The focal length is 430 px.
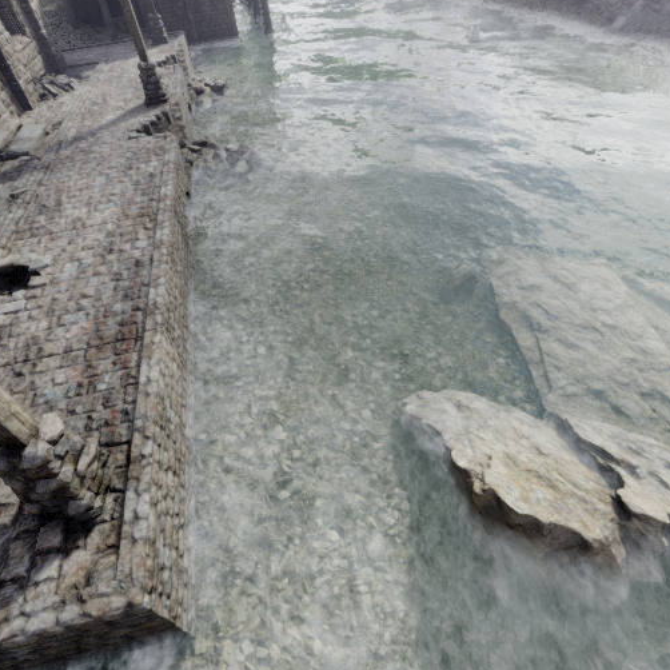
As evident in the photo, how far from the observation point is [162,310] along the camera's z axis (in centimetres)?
722

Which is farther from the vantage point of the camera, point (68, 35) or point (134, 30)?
point (68, 35)

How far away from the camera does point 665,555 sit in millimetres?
5805

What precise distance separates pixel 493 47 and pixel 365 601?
27829mm

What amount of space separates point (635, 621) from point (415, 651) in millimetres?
2872

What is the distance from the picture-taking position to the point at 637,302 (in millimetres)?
9445

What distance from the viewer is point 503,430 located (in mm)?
6725

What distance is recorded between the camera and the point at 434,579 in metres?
6.06

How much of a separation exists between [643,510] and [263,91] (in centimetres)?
2222

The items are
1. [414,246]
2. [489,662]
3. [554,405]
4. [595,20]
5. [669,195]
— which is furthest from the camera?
[595,20]

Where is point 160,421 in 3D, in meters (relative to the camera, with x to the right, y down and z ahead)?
(-2.42, 1.18, 5.88)

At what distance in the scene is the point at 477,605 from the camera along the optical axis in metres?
5.88

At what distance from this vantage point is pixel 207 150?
15065 mm

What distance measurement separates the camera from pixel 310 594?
19.4ft

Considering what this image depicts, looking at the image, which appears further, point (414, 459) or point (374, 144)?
point (374, 144)

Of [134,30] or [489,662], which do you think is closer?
[489,662]

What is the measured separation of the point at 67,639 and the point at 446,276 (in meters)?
9.17

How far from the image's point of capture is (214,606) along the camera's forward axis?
5791mm

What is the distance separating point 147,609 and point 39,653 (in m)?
1.39

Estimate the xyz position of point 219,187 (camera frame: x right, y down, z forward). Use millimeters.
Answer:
(-3829, -4887, 13842)

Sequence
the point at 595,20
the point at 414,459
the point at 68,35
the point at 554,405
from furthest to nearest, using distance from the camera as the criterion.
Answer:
the point at 68,35, the point at 595,20, the point at 554,405, the point at 414,459

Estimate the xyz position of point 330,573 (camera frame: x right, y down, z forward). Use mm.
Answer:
(-76, 3333, 6109)

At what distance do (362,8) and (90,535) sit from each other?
1539 inches
